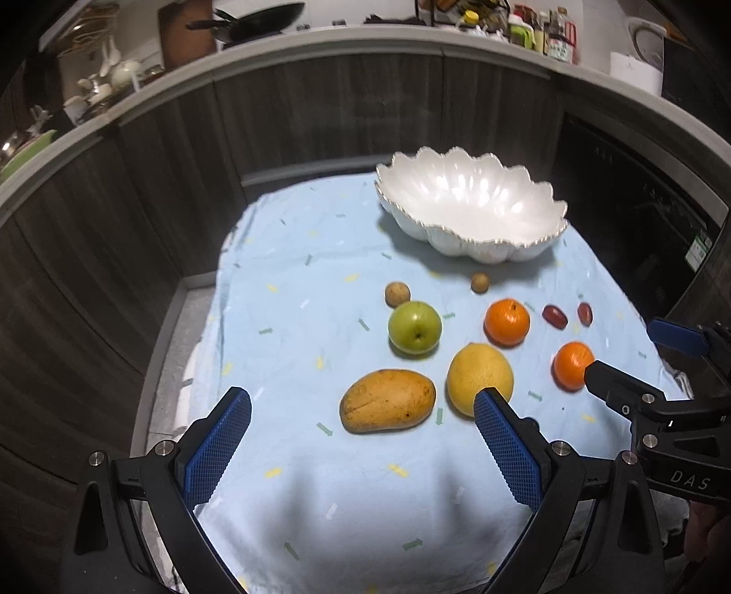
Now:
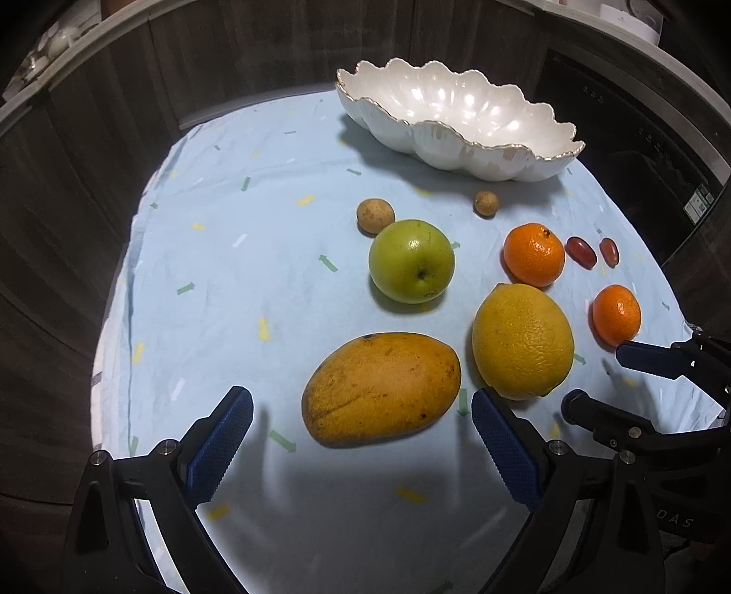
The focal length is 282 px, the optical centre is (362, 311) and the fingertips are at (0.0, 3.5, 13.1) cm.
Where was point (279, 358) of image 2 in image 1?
[328, 380]
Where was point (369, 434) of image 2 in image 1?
[376, 424]
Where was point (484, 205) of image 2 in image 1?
[477, 284]
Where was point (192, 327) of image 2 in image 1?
[270, 358]
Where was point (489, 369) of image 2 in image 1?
[452, 393]
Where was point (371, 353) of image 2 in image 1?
[382, 378]
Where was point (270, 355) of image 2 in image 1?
[323, 378]
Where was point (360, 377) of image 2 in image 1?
[374, 390]
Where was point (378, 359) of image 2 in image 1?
[385, 381]
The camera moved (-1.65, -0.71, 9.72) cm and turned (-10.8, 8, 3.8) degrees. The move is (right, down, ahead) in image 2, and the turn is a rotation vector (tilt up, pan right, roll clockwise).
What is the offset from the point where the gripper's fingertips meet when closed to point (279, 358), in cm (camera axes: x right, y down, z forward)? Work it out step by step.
Match in image 1: (328, 380)
Lens distortion: small
Corrected for the turn = (328, 380) rotated by (10.8, -8, -3.8) degrees = (292, 330)
Disparity in y = 330 - 358 = -28 px
Pixels from centre = 330 - 311 = 19 px
Depth = (focal length × move down - pixels from centre × move ahead) / disparity = (282 × (-0.71) - 19 × 9.72) / (-28) = (-200.22 - 184.68) / (-28) = -384.9 / (-28) = 13.7 cm
Right of the camera ≈ -4.2 cm
Down from the camera ≈ 2.4 cm
From the fingertips = (right, down, depth) - fingertips = (-4.2, 2.4, 13.7) - (0.0, 3.5, 13.1) = (-4.2, -1.1, 0.6) cm
Between the fingers? maybe
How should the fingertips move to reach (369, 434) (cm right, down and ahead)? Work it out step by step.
Match in image 1: (376, 424)
Lens distortion: small
Corrected for the turn = (376, 424) rotated by (10.8, -8, -3.8) degrees = (342, 366)
Disparity in y = 366 - 434 = -68 px
Pixels from centre = 366 - 311 = 55 px
Depth = (focal length × move down - pixels from centre × move ahead) / disparity = (282 × (-0.71) - 55 × 9.72) / (-68) = (-200.22 - 534.6) / (-68) = -734.82 / (-68) = 10.8 cm
Right of the camera ≈ 0.3 cm
Down from the camera ≈ 5.1 cm
From the fingertips = (right, down, depth) - fingertips = (0.3, 5.1, 10.8) - (0.0, 3.5, 13.1) = (0.3, 1.6, -2.3) cm
Between the fingers? maybe
